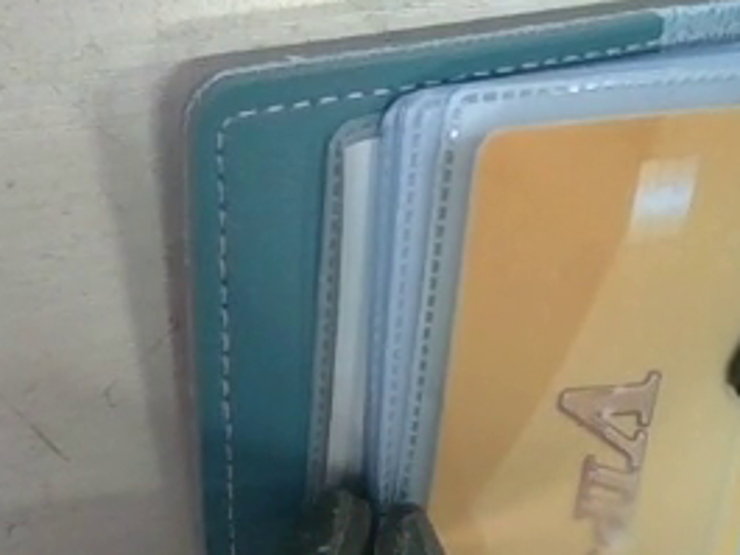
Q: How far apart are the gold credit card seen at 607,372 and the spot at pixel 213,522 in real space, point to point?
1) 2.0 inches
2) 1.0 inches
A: 1)
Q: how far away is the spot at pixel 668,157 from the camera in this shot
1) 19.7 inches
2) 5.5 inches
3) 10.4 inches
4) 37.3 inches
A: 2)
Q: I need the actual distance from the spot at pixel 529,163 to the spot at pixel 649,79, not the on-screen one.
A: 0.7 inches
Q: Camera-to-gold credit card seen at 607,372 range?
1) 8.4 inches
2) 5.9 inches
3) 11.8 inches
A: 2)
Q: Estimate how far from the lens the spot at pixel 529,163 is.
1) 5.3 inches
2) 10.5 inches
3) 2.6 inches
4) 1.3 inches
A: 1)
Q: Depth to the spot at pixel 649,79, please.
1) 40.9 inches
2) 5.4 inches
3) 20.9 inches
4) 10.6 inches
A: 2)
